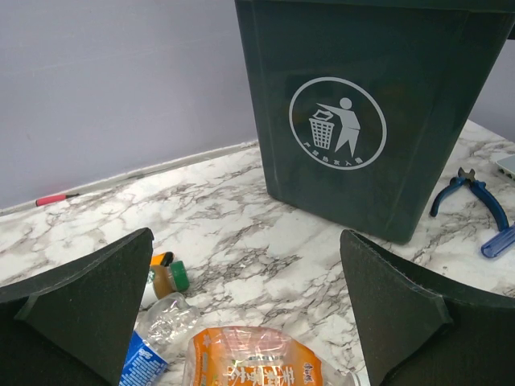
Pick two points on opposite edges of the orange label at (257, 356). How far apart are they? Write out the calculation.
Physical span ~ 12.4 cm
Edge pixels: (196, 356), (315, 356)
Span in the image = 315 - 196 = 119 px
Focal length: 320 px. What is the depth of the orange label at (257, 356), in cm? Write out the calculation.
Depth = focal length * physical span / span in the image = 320 * 12.4 / 119 = 33.3 cm
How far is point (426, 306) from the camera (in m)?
0.072
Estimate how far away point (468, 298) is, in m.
0.068
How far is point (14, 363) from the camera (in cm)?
6.7
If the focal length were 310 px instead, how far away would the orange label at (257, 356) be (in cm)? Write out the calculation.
Depth = focal length * physical span / span in the image = 310 * 12.4 / 119 = 32.3 cm
